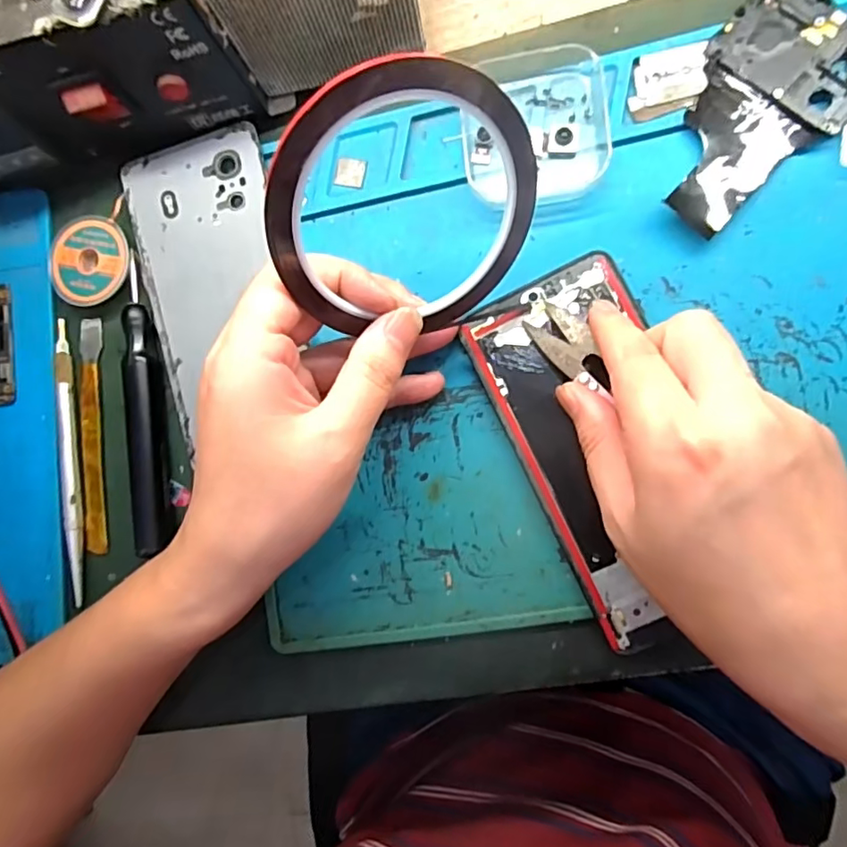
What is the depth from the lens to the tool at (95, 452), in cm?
29.4
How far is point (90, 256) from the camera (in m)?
0.285
